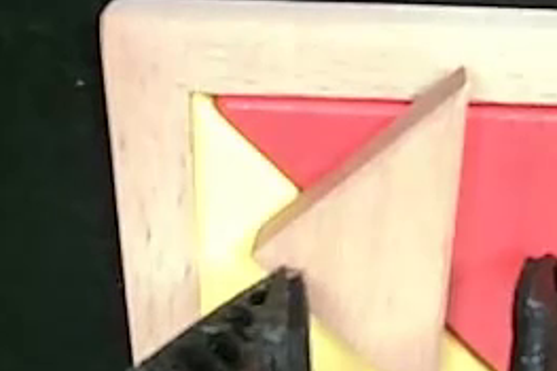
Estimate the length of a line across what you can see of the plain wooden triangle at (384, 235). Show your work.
Actual span: about 2.5 cm
Edges: (268, 223), (451, 243)
Span in pixels = sqrt((451 - 268)^2 + (243 - 223)^2) = 184 px
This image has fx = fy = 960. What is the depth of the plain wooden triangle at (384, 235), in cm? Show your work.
Depth = focal length * actual span / span in pixels = 960 * 2.5 / 184 = 13.0 cm
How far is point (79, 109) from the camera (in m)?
0.13
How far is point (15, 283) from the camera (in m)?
0.14
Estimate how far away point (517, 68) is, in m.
0.12
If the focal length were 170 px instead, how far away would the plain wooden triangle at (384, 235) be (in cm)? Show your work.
Depth = focal length * actual span / span in pixels = 170 * 2.5 / 184 = 2.3 cm
